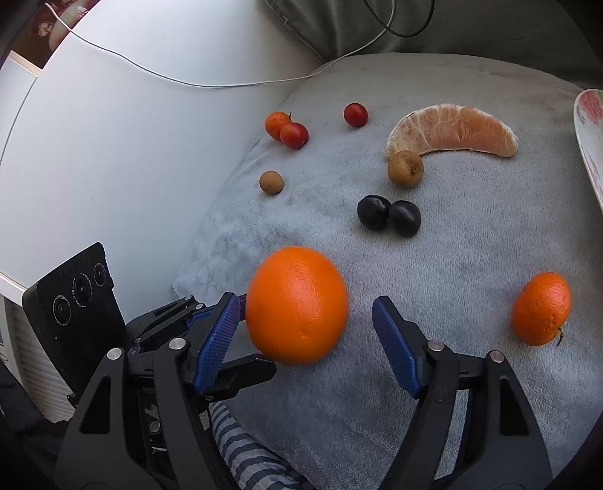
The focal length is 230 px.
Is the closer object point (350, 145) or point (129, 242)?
point (350, 145)

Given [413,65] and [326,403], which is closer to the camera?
[326,403]

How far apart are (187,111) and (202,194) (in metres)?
0.132

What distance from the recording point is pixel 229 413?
0.611ft

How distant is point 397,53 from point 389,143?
0.623 feet

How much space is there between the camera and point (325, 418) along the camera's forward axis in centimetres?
11.9

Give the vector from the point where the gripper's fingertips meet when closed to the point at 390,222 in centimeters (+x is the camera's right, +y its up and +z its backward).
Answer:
(5.7, 4.7, -1.6)

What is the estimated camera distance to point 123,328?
139mm

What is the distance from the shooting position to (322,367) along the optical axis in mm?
139

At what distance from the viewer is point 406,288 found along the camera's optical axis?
0.130 m

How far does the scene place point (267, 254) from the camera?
0.215 metres

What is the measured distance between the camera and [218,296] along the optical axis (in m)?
0.239

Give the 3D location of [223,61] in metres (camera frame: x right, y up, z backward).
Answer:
(-0.119, 0.266, -0.260)

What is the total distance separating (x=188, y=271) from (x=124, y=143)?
20.7 centimetres

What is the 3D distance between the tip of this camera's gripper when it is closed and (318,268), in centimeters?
2.1

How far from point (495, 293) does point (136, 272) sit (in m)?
0.417

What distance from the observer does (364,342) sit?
130 mm

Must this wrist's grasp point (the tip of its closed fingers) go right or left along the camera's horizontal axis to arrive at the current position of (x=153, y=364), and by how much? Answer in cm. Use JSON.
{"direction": "left", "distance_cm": 5.2}

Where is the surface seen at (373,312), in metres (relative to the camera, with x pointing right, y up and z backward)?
(0.036, -0.038, -0.111)

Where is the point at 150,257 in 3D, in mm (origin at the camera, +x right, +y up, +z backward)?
(-233, -30, -301)

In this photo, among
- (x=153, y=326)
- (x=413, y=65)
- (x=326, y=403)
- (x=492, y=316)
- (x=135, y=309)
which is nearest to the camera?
(x=492, y=316)

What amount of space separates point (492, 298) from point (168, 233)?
0.380m

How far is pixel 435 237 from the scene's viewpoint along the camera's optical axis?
13.1 centimetres

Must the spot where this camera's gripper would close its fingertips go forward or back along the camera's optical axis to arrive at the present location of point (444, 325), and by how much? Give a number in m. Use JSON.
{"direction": "back", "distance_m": 0.024}

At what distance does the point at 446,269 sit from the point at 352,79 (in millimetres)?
267

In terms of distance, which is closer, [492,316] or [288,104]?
[492,316]

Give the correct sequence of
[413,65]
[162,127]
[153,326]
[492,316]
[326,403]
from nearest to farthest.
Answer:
[492,316] → [326,403] → [153,326] → [413,65] → [162,127]
